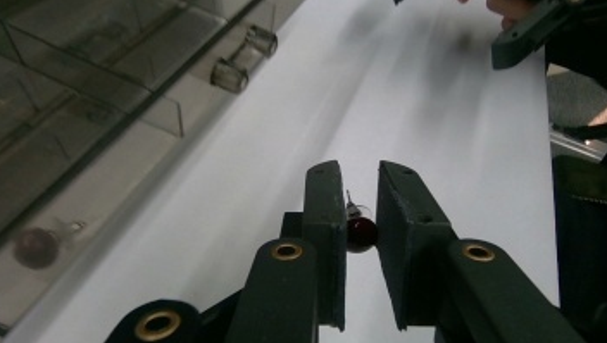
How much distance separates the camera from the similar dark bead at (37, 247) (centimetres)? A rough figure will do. About 9 centimetres
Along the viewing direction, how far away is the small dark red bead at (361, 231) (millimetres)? About 102 millimetres
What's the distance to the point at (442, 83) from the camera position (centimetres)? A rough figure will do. About 28 centimetres
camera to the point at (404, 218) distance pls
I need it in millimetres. About 77 millimetres
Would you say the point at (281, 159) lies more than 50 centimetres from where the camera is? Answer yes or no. No
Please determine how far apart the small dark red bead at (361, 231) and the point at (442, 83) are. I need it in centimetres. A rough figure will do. About 22 centimetres
